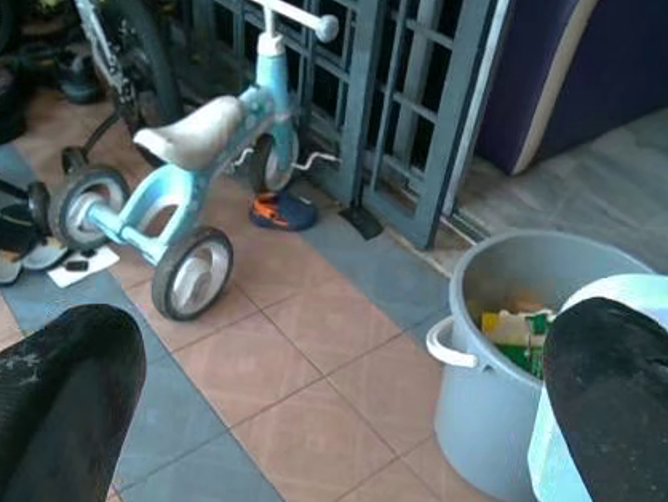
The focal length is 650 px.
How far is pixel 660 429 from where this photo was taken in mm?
73

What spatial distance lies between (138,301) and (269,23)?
56.9 centimetres

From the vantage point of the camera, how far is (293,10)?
45.97 inches

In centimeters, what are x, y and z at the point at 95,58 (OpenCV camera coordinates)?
(-54.3, -43.5, 148.2)

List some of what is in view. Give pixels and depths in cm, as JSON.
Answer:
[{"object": "grey bucket", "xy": [493, 352], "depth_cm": 80.3}]

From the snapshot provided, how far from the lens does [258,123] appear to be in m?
1.286

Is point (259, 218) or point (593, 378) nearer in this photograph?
point (593, 378)

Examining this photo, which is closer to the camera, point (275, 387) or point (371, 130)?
point (275, 387)

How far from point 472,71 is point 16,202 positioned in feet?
3.119

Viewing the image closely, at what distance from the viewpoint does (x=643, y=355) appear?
0.081m

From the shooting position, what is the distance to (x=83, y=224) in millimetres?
1227

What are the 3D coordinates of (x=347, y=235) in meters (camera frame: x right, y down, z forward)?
(0.028, -0.030, 1.376)

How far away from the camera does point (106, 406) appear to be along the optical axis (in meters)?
0.081

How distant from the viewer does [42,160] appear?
57.81 inches

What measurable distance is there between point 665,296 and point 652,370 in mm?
314

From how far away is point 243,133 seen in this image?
1261 millimetres

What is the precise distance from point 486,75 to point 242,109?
463mm

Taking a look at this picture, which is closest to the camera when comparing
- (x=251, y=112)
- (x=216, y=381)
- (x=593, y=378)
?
(x=593, y=378)
